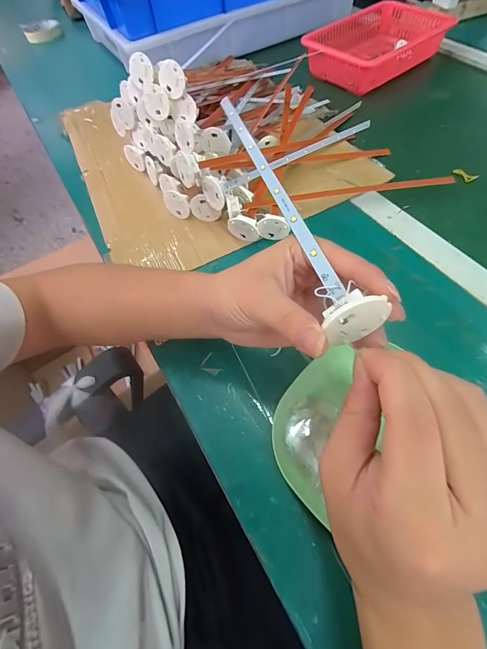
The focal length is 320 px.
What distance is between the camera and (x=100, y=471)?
40.8cm

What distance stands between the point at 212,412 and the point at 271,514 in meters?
0.091

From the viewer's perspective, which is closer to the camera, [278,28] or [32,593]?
[32,593]

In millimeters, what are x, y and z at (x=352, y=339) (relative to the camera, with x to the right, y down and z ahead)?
(60, 7, 174)

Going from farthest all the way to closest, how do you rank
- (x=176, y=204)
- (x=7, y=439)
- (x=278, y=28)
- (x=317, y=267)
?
1. (x=278, y=28)
2. (x=176, y=204)
3. (x=7, y=439)
4. (x=317, y=267)

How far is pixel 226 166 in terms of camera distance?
378 millimetres

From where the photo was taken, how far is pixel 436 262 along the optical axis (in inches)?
13.25

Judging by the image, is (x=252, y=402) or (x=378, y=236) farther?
(x=378, y=236)

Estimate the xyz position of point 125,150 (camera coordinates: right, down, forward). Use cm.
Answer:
(-17.1, -25.6, 45.1)

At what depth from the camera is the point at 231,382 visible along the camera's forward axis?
1.012ft

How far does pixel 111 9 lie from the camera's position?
548 millimetres

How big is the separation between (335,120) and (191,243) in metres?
0.321

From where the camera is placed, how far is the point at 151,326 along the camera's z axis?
0.273 m

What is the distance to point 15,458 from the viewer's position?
278 mm

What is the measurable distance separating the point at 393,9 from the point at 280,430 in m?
0.834

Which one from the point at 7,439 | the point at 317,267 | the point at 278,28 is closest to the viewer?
the point at 317,267

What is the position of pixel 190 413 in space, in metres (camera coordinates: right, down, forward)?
(-0.047, 0.078, 0.299)

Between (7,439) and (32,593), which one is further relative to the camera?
(7,439)

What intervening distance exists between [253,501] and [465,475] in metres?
0.181

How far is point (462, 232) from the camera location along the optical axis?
355 millimetres

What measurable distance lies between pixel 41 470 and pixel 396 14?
0.943m

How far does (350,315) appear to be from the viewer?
0.153 metres

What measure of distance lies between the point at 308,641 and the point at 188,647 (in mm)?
200
